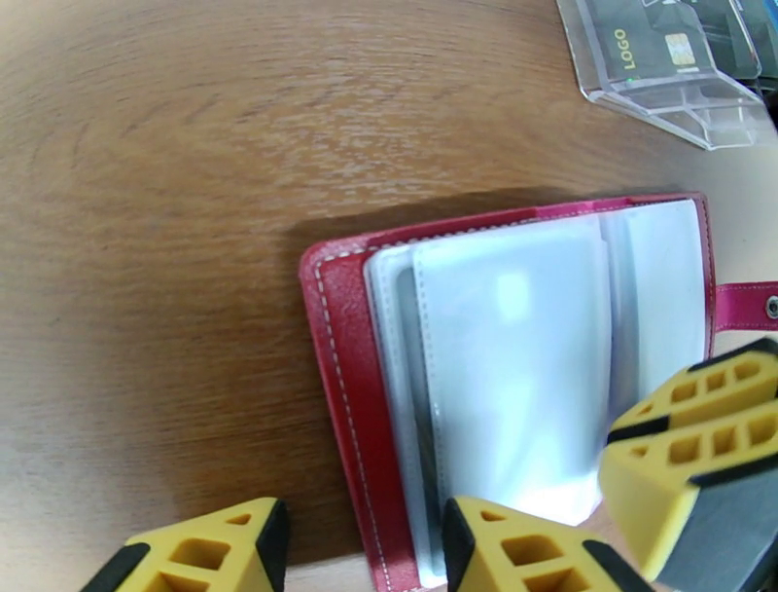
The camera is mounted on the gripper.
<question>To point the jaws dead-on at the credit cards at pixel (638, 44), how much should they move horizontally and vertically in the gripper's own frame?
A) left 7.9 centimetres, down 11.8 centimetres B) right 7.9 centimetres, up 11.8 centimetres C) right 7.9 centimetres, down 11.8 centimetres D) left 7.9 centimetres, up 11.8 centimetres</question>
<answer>B</answer>
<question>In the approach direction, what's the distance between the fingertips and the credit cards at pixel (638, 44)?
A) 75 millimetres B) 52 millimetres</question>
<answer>B</answer>
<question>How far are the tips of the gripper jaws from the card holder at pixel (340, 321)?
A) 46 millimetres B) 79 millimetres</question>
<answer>A</answer>
